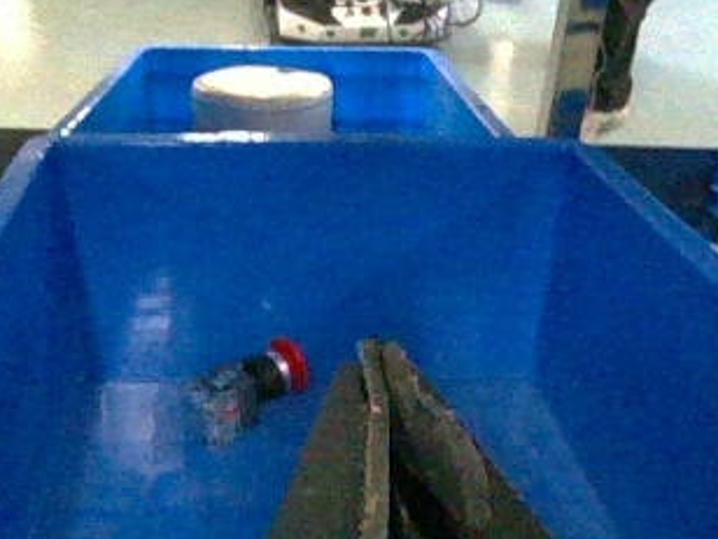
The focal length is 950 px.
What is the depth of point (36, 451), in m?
0.502
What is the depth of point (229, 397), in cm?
57.0
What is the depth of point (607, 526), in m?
0.505
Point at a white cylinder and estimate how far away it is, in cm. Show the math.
Location: (241, 96)
Opposite edges: (192, 98), (331, 101)
Size in the image = sqrt((331 - 192)^2 + (101 - 98)^2) = 139 px
Real size ≈ 13.8 cm
Distance from the camera = focal length * real size / size in the image = 950 * 13.8 / 139 = 94.3 cm
